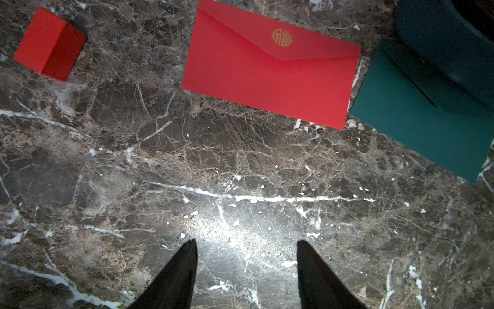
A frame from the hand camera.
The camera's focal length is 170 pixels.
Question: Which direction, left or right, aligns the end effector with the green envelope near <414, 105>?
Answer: right

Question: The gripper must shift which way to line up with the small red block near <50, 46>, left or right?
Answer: Left, as far as I can tell.

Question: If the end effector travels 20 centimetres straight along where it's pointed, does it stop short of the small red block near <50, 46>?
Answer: no

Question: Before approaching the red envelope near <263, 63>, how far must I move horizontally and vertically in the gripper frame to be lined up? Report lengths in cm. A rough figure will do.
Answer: To center the red envelope near <263, 63> on the tool axis, the gripper moves 3 centimetres to the right and 8 centimetres up.

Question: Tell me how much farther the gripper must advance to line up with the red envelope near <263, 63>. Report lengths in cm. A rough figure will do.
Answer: Still 19 centimetres.

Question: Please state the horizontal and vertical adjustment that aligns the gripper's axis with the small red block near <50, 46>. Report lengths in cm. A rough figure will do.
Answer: It's 20 centimetres to the left and 10 centimetres up.

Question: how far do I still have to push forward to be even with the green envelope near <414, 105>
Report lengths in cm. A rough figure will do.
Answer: About 18 centimetres along the axis.

